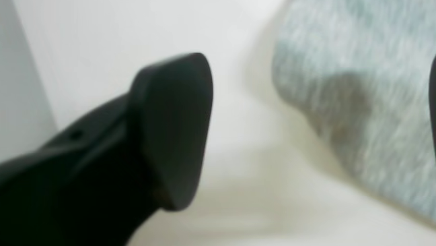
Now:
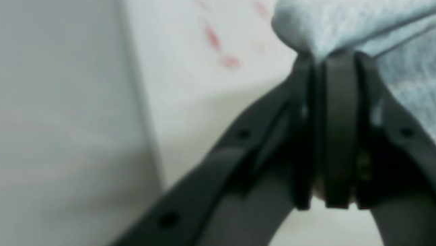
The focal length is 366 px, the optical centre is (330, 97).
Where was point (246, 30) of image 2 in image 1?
out of view
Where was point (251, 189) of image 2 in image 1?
on the gripper
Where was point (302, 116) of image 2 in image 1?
on the gripper
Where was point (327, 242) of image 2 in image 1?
[229, 76]
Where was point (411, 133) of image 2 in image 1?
on the gripper
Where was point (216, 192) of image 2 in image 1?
on the gripper
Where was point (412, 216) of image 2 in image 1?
on the gripper
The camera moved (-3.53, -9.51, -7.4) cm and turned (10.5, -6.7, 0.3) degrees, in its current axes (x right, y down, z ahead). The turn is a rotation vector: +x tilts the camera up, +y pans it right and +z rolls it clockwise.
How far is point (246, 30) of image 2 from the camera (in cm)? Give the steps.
Same point in image 1: out of view, so can't triangulate
Depth by eye ≈ 38.8 cm
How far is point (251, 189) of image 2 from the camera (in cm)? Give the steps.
Same point in image 1: it moves with the camera, so can't triangulate
Depth by eye ≈ 8.0 cm
